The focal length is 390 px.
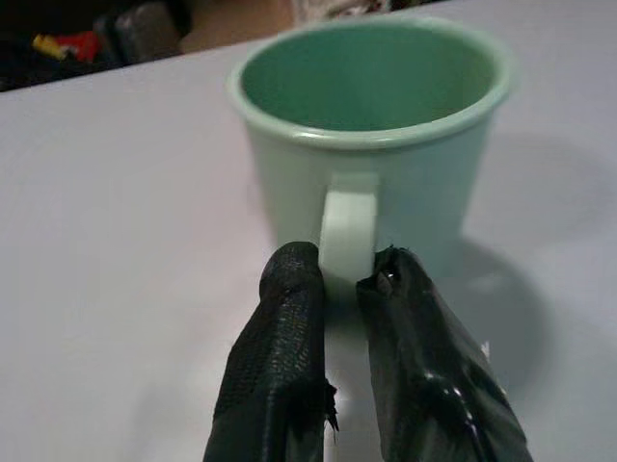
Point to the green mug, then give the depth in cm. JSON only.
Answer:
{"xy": [372, 144], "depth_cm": 9.0}

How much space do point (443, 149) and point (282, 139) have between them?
40 millimetres

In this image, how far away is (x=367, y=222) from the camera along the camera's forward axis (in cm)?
8.4

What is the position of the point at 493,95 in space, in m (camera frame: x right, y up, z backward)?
(0.048, 0.036, -0.101)

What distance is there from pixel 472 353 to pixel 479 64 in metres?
0.097

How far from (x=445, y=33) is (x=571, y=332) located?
11.6 cm

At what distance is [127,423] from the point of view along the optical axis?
0.453 ft

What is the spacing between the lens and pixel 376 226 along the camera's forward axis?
3.39 inches

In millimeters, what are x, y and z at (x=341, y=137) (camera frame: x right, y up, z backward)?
(7, 22, -91)

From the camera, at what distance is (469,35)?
0.127m

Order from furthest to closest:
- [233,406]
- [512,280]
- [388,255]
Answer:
[512,280], [388,255], [233,406]

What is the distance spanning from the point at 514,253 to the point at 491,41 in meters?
0.087

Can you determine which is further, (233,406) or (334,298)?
(334,298)

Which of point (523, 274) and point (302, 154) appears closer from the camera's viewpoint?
point (302, 154)

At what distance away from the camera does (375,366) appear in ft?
0.234

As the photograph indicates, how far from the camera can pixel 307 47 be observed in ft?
0.483

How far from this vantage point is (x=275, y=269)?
0.264ft

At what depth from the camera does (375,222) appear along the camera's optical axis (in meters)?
0.087
